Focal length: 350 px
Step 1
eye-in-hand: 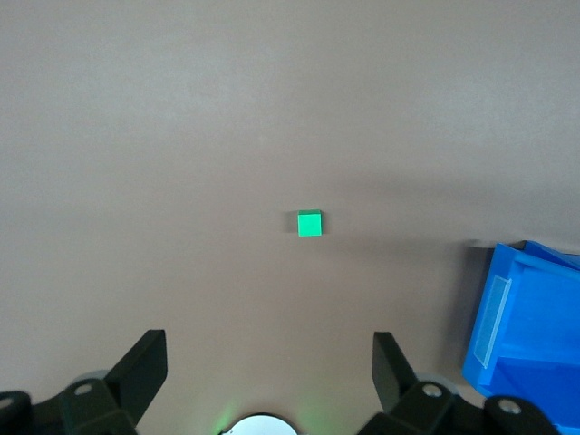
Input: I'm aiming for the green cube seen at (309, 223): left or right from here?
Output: Right.
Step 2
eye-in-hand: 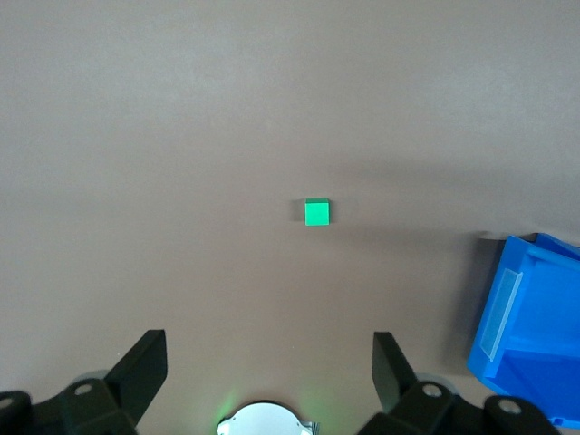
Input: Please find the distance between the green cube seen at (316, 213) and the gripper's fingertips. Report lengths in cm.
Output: 35.4 cm.
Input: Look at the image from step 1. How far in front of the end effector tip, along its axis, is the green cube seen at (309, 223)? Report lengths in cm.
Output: 36.1 cm.
